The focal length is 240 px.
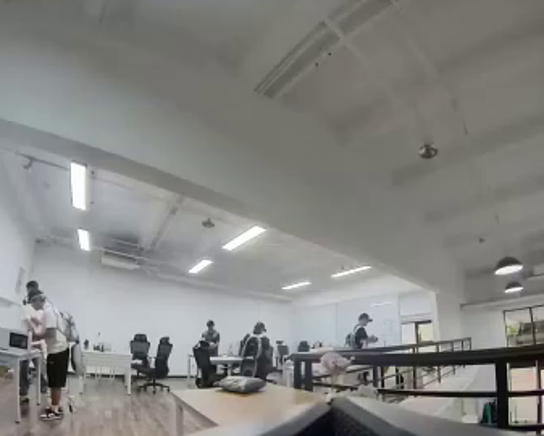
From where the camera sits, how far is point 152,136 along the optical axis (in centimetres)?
156.2

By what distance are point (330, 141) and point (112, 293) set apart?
568.3 centimetres

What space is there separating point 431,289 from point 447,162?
2547mm

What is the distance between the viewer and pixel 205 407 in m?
0.938

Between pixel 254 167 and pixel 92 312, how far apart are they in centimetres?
543.5

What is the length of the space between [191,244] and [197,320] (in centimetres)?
205.5

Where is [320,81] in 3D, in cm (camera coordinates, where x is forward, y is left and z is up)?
(231.6, -42.5, 135.0)

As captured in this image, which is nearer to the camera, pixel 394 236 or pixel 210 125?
pixel 210 125

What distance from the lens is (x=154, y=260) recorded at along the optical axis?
579.2 centimetres

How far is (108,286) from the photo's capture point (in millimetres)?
5236

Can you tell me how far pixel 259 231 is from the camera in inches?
144.20

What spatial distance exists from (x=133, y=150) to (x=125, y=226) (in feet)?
13.733

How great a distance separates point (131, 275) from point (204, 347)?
3.319 metres

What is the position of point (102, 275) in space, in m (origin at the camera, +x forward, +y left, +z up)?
(5.242, 4.057, -1.133)

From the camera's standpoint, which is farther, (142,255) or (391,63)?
(142,255)

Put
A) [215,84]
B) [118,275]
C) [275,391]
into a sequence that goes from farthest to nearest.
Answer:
[118,275] > [215,84] > [275,391]

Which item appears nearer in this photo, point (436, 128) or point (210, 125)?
point (210, 125)

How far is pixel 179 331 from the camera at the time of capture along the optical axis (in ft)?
18.717

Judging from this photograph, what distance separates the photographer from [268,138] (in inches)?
86.55

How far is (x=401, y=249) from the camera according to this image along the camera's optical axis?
3225mm

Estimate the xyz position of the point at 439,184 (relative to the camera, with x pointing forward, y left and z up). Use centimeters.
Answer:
(337.9, -260.0, 65.6)

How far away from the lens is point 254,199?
6.204 ft

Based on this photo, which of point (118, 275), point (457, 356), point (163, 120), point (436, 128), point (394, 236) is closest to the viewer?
point (457, 356)
